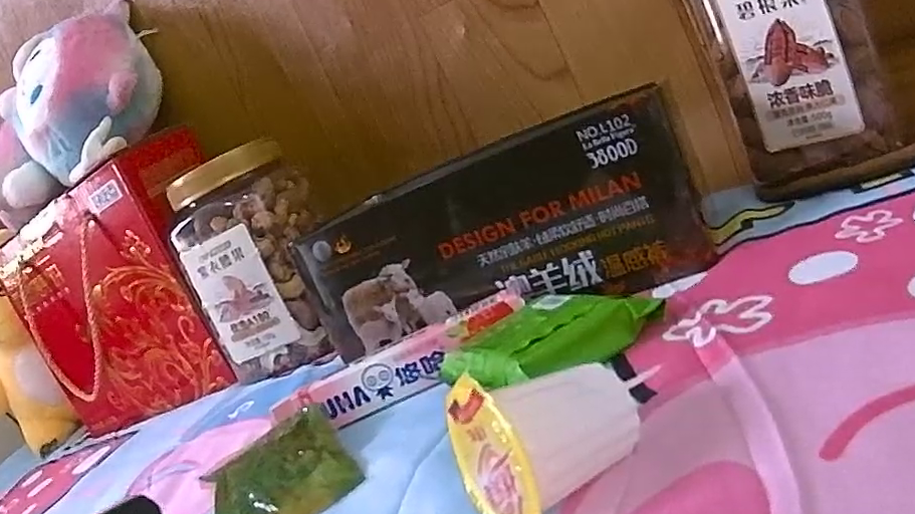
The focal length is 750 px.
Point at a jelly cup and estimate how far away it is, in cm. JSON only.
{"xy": [545, 446], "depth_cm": 19.1}
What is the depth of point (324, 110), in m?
0.55
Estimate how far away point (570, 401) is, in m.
0.20
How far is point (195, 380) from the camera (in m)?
0.54
